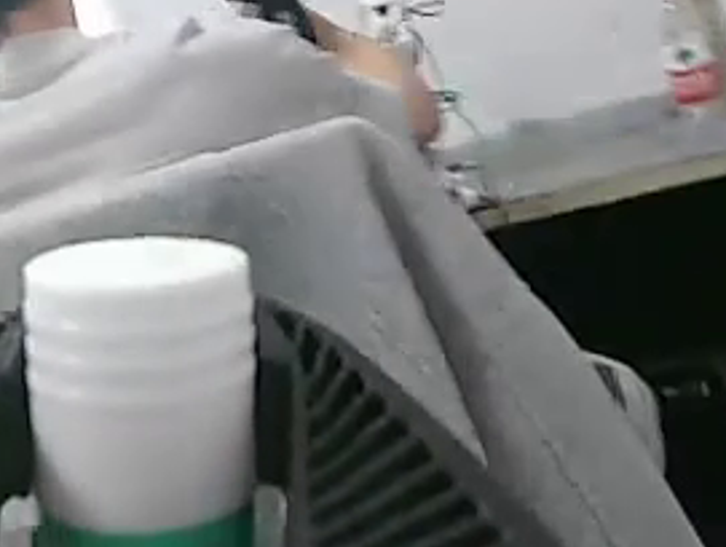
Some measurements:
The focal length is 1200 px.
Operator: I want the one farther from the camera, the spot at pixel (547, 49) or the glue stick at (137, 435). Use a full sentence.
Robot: When the spot at pixel (547, 49) and the glue stick at (137, 435) are compared by camera distance, the farther is the spot at pixel (547, 49).
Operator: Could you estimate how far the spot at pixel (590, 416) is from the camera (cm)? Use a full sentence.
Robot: The distance from the camera to the spot at pixel (590, 416) is 61.1 cm.
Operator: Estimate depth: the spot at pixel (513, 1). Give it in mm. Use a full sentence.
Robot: The range from the camera to the spot at pixel (513, 1) is 1853 mm.
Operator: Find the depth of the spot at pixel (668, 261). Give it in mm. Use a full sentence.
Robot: The z-distance from the camera to the spot at pixel (668, 261) is 1691 mm.
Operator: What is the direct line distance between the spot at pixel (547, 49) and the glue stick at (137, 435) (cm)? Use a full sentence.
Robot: Going straight from the spot at pixel (547, 49) to the glue stick at (137, 435) covers 180.9 cm.
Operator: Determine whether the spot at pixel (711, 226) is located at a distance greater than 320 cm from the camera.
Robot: no
